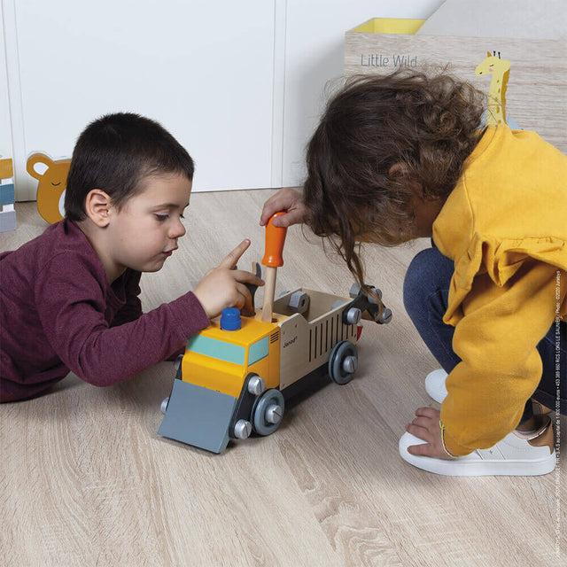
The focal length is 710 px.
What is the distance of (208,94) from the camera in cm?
198

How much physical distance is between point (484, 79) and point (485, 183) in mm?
1183

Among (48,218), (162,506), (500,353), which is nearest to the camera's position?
(500,353)

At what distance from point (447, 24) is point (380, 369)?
1.28 meters

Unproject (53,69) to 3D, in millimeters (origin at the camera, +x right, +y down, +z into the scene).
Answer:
(-595, -553, 1833)

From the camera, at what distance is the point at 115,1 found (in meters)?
1.82

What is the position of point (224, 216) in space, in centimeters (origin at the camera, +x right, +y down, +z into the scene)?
(-15, -17, 185)

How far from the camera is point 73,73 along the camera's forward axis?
1854mm

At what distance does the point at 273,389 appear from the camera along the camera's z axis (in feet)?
3.03

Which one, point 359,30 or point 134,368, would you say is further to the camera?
point 359,30

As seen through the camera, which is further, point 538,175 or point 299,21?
point 299,21

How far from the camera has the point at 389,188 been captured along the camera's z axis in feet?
2.42

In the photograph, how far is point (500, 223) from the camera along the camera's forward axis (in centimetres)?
67

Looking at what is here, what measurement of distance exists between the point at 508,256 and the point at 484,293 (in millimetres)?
56

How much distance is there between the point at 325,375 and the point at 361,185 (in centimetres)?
40

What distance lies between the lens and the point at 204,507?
2.64 feet

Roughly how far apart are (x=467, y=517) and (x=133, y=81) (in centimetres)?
150

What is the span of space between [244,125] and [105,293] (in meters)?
1.19

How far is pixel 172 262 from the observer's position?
152 cm

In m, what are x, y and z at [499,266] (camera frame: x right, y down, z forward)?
(0.20, -0.02, 0.65)

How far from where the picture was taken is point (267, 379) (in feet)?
3.03

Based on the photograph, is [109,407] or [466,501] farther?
[109,407]

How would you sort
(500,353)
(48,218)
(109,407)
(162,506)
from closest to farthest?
1. (500,353)
2. (162,506)
3. (109,407)
4. (48,218)
